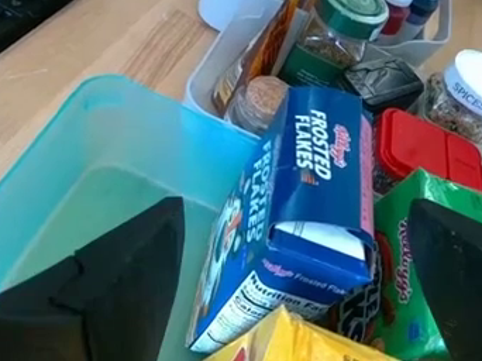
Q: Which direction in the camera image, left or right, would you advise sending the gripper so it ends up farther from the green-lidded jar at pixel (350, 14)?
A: Left.
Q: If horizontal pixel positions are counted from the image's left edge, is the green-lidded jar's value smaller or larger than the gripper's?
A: Larger.
